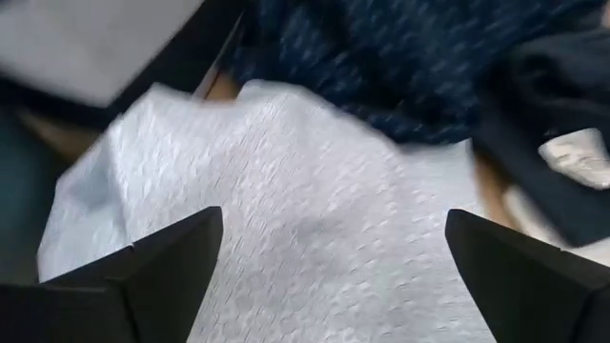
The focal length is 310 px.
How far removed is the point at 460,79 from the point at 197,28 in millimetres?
192

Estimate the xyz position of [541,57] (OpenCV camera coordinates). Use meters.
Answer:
(0.194, -0.097, 0.252)

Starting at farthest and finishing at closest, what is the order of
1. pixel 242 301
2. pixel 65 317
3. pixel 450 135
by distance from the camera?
pixel 450 135, pixel 242 301, pixel 65 317

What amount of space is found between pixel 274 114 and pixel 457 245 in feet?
0.42

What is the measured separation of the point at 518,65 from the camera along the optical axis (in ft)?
0.83

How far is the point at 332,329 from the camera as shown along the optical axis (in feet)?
0.55

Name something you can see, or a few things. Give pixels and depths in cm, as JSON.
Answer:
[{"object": "pale cloth", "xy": [315, 171], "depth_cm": 18.9}]

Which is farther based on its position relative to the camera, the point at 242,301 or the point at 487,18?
the point at 487,18

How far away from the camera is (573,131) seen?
238 mm

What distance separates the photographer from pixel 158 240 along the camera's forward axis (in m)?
0.08

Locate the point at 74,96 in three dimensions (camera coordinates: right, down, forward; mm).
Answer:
(-118, -40, 155)

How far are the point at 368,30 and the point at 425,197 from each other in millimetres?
133

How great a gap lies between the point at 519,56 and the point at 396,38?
0.11 metres

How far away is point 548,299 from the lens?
67 millimetres

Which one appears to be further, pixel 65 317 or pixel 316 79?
pixel 316 79

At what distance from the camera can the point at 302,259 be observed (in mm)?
174

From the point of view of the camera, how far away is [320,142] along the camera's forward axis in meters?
0.20

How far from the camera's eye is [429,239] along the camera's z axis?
191 mm
